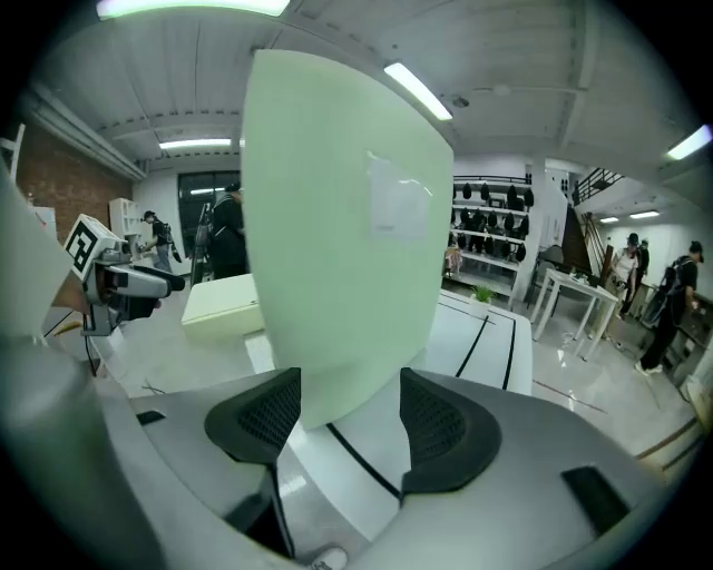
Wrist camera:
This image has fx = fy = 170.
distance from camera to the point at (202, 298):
31.7 centimeters
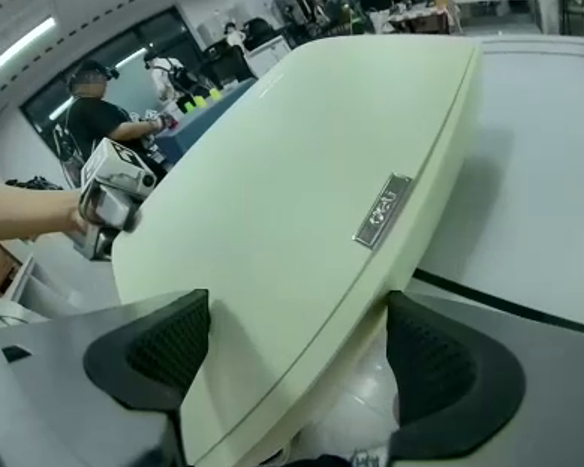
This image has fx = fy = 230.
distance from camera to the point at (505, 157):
15.6 centimeters
